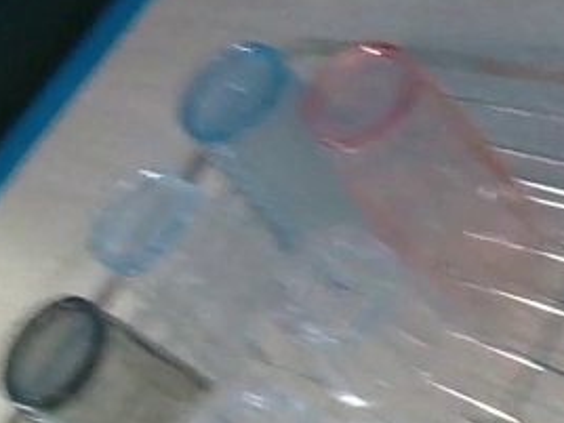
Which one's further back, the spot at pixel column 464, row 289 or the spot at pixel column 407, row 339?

spot at pixel column 464, row 289

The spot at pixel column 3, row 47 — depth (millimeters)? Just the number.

856

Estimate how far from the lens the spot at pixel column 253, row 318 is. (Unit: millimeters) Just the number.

564

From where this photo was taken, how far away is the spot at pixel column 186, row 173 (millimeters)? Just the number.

687

